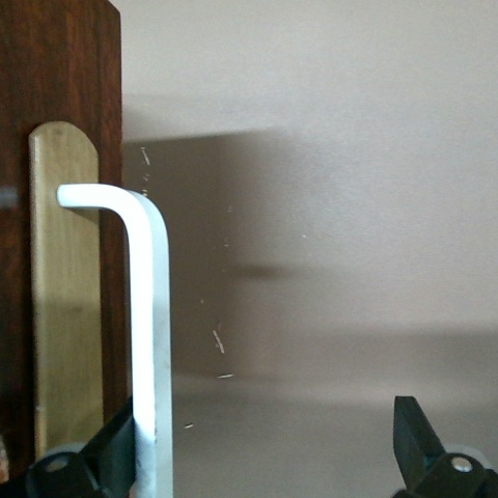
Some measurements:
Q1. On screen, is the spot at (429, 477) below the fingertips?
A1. yes

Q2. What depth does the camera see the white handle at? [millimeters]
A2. 126 millimeters

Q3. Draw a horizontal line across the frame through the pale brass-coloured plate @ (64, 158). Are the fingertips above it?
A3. no

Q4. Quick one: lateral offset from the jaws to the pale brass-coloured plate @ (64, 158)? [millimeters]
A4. 73 millimeters to the left

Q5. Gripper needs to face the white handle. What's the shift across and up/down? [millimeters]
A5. 40 millimeters to the left, then 77 millimeters up

